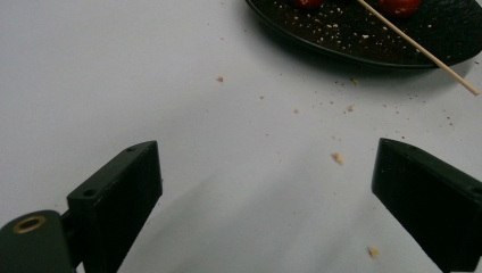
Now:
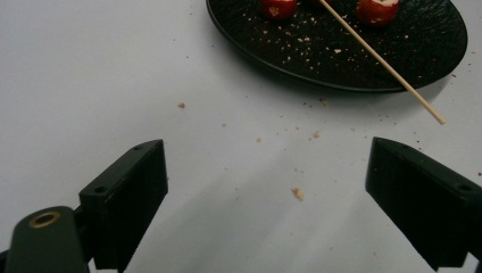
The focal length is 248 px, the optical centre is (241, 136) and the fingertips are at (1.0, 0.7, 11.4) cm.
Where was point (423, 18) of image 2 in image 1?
[444, 10]
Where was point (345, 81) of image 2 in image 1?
[377, 58]
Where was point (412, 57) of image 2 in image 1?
[437, 42]
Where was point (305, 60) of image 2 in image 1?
[336, 42]
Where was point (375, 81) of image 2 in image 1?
[406, 59]
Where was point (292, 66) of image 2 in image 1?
[325, 45]
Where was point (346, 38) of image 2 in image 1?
[371, 26]
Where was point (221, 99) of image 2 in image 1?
[257, 75]
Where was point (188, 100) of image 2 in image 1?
[226, 75]
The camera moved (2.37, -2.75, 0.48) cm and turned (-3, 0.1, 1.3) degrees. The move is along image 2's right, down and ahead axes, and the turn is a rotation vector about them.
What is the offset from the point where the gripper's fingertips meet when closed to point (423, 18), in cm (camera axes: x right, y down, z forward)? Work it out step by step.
Match in image 1: (444, 10)
Lens distortion: small
With the camera's turn undone = (444, 10) rotated by (3, -0.1, -1.3) degrees = (446, -11)
Disparity in y = -11 - 18 = -29 px
Pixels from centre = -11 - 136 = -147 px
Depth = (focal length * move down - pixels from centre * move ahead) / disparity = (248 * (-2.75) - (-147) * 0.48) / (-29) = (-682 - (-70.56)) / (-29) = -611.44 / (-29) = 21.1 cm
Right of the camera: about 15.7 cm
Down from the camera: about -10.2 cm
Offset = (right, down, depth) - fingertips = (15.7, -10.2, 21.1) - (1.0, 0.7, 11.4) = (14.7, -10.9, 9.7) cm
Between the fingers? no
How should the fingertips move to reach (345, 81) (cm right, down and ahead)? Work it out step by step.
Match in image 1: (377, 58)
Lens distortion: small
With the camera's turn undone = (377, 58) rotated by (3, -0.1, -1.3) degrees = (377, 40)
Disparity in y = 40 - 81 = -41 px
Pixels from centre = 40 - 136 = -96 px
Depth = (focal length * move down - pixels from centre * move ahead) / disparity = (248 * (-2.75) - (-96) * 0.48) / (-41) = (-682 - (-46.08)) / (-41) = -635.92 / (-41) = 15.5 cm
Right of the camera = (x - centre x) * depth / focal length = (345 - 241) * 15.5 / 248 = 6.5 cm
Down from the camera = (y - centre y) * depth / focal length = (81 - 136) * 15.5 / 248 = -3.4 cm
Offset = (right, down, depth) - fingertips = (6.5, -3.4, 15.5) - (1.0, 0.7, 11.4) = (5.5, -4.1, 4.1) cm
Between the fingers? no
